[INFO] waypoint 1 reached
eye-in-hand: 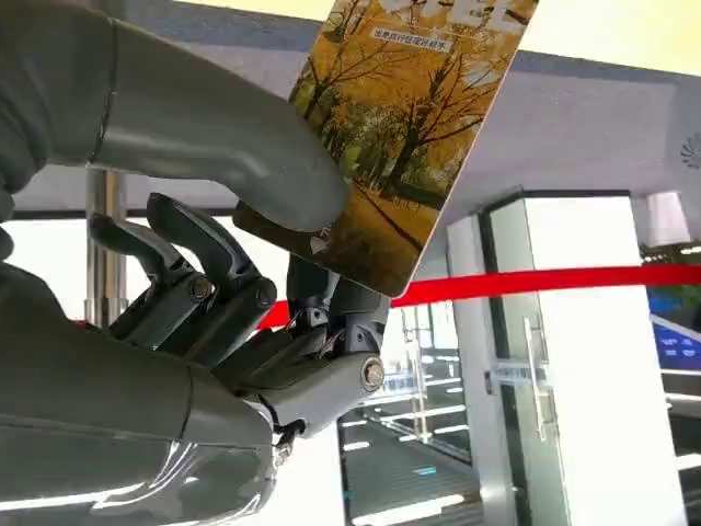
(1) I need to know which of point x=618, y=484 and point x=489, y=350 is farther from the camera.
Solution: point x=489, y=350
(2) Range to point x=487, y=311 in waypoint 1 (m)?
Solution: around 3.55 m
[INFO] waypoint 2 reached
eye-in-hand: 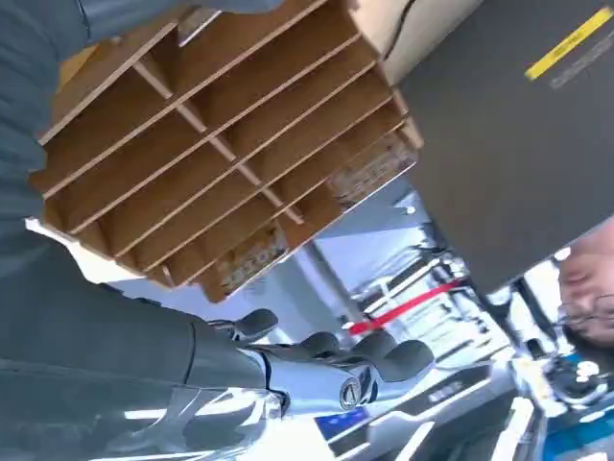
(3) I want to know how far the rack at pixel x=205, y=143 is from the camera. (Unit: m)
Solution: around 0.26 m
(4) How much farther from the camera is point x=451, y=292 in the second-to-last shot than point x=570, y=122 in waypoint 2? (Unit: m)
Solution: 0.60 m
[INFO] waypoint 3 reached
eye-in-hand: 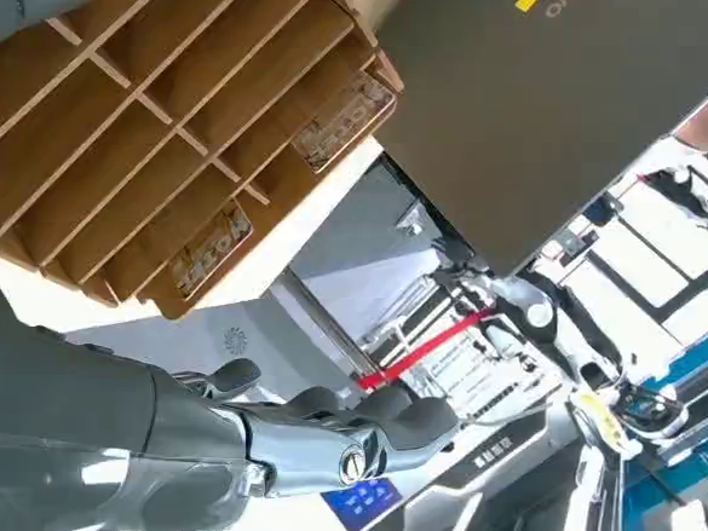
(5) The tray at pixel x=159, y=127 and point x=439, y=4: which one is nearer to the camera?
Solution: the tray at pixel x=159, y=127
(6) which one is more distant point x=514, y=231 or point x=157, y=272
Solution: point x=514, y=231
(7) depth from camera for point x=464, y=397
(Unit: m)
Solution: around 6.09 m
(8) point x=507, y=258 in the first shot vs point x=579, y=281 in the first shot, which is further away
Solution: point x=507, y=258 in the first shot
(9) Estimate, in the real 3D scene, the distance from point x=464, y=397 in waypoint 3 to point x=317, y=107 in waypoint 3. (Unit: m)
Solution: around 6.14 m
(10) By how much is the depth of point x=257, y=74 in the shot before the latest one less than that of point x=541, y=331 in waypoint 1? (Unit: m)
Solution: 2.77 m
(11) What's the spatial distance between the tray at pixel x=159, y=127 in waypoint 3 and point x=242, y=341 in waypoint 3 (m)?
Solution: around 1.45 m
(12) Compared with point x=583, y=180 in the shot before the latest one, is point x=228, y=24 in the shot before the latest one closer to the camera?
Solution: yes
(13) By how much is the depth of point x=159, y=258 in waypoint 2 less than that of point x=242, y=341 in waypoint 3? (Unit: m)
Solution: 1.36 m
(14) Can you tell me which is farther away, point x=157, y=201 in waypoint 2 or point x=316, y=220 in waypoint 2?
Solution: point x=316, y=220 in waypoint 2
